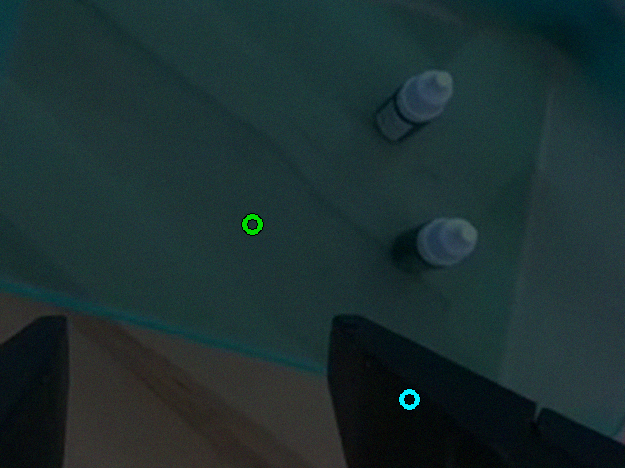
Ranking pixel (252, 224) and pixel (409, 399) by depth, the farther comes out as pixel (252, 224).
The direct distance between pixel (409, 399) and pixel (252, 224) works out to 23.4 cm.
